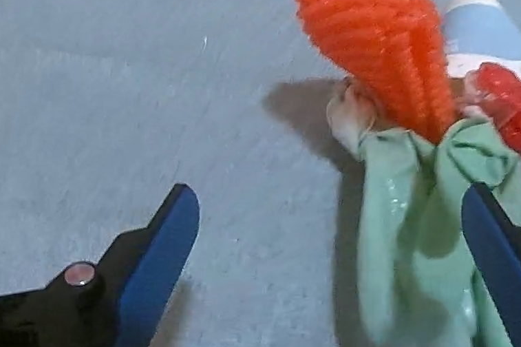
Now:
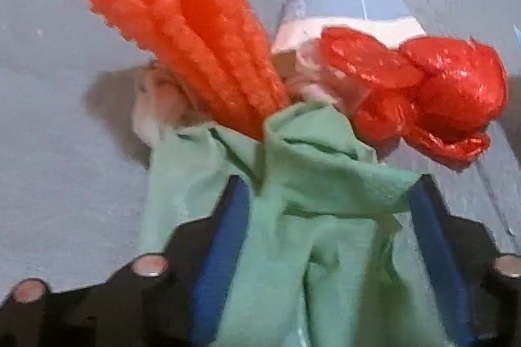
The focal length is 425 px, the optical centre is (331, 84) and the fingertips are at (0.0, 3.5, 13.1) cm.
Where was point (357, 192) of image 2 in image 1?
[509, 187]
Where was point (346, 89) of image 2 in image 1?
[495, 110]
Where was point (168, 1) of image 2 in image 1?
[404, 36]
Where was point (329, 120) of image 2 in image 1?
[488, 132]
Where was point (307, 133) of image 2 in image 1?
[473, 141]
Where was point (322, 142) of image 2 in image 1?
[484, 148]
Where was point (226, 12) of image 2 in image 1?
[435, 47]
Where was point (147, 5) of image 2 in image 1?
[385, 38]
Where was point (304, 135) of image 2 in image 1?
[472, 142]
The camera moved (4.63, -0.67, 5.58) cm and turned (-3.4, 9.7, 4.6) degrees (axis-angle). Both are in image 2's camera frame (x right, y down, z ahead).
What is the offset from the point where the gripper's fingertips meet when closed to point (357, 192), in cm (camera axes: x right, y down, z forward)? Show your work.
Match in image 1: (509, 187)
Lens distortion: too large to triangulate
Depth by eye ≈ 13.4 cm
Right of the camera = (x − centre x) × depth / focal length = (357 − 331) × 13.4 / 425 = 0.8 cm
Down from the camera = (y − centre y) × depth / focal length = (192 − 84) × 13.4 / 425 = 3.4 cm
Offset = (right, down, depth) − fingertips = (0.8, 3.4, 13.4) − (0.0, 3.5, 13.1) = (0.8, -0.1, 0.3) cm
Would the fingertips close on that exact spot? yes
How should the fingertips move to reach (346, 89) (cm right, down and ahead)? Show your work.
Match in image 1: (495, 110)
Lens distortion: too large to triangulate
Depth by eye ≈ 17.2 cm
Right of the camera = (x − centre x) × depth / focal length = (346 − 331) × 17.2 / 425 = 0.6 cm
Down from the camera = (y − centre y) × depth / focal length = (89 − 84) × 17.2 / 425 = 0.2 cm
Offset = (right, down, depth) − fingertips = (0.6, 0.2, 17.2) − (0.0, 3.5, 13.1) = (0.6, -3.3, 4.1) cm
Would the fingertips close on that exact spot? no
